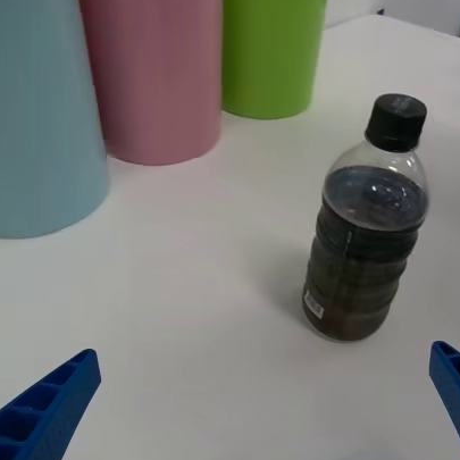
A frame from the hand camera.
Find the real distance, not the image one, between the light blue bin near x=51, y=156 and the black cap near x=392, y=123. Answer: They're about 27.3 centimetres apart.
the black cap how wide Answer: It measures about 2.8 centimetres.
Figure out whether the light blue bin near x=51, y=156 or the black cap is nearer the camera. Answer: The black cap is closest.
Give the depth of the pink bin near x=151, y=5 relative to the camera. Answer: Close to 38.5 centimetres.
